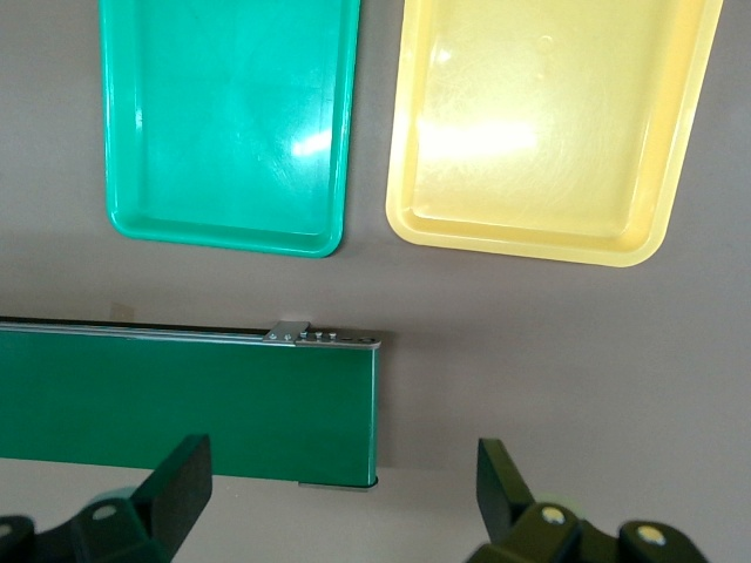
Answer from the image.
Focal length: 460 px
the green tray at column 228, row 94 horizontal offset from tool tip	left by 14.0cm
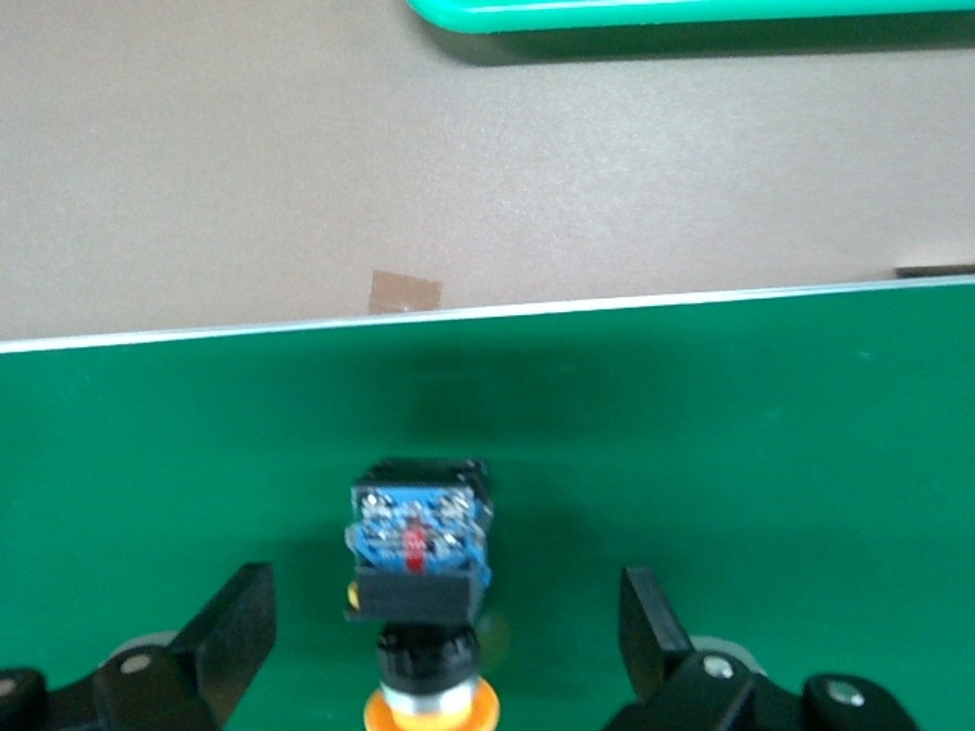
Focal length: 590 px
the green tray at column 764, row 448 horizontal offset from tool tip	right by 8.8cm
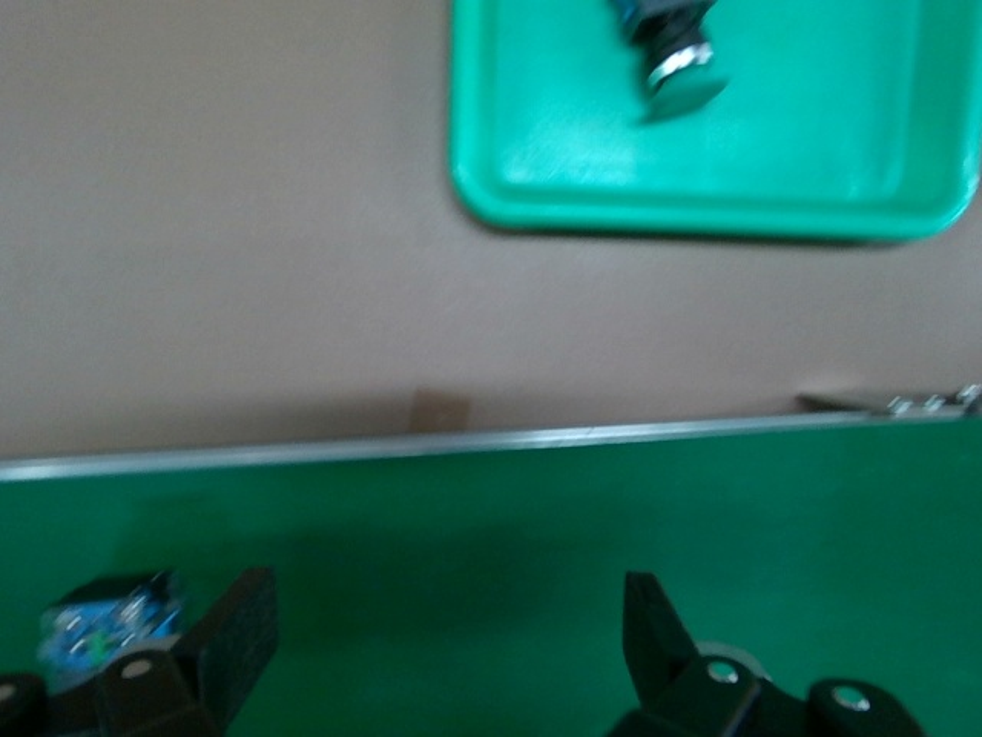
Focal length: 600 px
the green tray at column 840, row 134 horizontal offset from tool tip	right by 18.8cm
